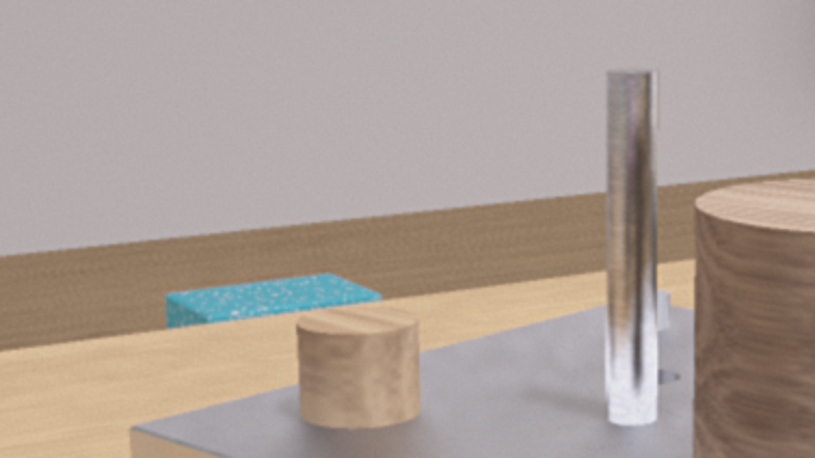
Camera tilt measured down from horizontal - 10°
